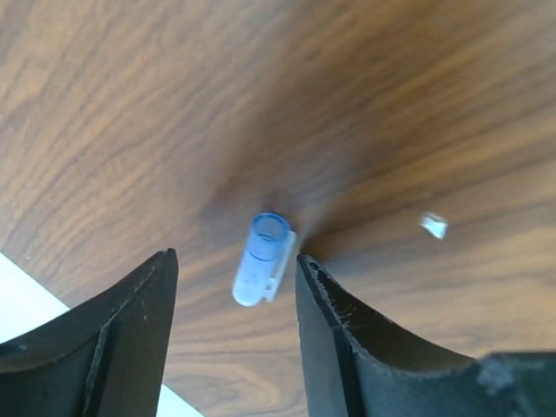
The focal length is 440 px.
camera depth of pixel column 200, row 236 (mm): 163
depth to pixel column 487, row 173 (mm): 105
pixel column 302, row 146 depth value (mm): 119
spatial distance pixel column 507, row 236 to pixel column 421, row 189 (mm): 25
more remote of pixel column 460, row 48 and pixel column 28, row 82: pixel column 28, row 82
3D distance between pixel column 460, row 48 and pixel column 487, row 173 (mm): 32
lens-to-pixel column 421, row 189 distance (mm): 115
